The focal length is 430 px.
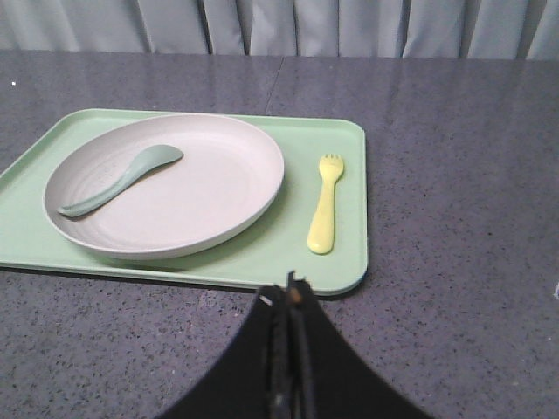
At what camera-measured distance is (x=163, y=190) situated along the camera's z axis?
0.435 meters

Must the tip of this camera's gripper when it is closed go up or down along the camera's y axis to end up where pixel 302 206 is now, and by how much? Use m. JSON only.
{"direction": "up", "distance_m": 0.025}

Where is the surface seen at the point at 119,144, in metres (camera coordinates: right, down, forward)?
(-0.176, -0.061, 0.483)

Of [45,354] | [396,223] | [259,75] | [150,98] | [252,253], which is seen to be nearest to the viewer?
[45,354]

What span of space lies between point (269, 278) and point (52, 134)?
349 mm

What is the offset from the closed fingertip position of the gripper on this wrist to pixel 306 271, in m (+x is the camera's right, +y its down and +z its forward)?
(0.021, 0.027, 0.231)

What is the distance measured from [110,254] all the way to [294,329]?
0.279 meters

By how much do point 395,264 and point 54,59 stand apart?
2.206 ft

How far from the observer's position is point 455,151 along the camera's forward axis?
18.98 inches

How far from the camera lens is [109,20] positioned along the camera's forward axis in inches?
29.40

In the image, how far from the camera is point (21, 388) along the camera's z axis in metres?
0.280

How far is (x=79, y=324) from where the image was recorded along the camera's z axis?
31.7cm

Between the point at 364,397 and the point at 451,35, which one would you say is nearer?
the point at 364,397

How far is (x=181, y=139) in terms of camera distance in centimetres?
50.2

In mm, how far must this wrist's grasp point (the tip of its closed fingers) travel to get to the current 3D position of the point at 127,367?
216

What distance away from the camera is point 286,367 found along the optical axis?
0.291ft

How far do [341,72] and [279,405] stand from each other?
2.098ft

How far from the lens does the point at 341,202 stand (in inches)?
16.33

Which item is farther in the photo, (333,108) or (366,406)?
(333,108)

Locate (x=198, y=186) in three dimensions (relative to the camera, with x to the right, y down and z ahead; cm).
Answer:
(-8.0, -1.3, 44.1)

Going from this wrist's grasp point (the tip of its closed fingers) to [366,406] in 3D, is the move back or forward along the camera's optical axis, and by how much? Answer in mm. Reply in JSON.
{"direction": "back", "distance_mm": 54}

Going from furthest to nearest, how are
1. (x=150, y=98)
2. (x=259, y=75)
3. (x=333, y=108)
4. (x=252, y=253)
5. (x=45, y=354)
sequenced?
1. (x=259, y=75)
2. (x=150, y=98)
3. (x=333, y=108)
4. (x=252, y=253)
5. (x=45, y=354)

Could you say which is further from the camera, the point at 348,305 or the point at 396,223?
the point at 396,223

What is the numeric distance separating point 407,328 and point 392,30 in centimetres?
52.5

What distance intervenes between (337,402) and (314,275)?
0.927 feet

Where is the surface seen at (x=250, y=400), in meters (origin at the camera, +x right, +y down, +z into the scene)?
(-0.004, 0.030, 0.065)

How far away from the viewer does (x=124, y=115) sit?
559 mm
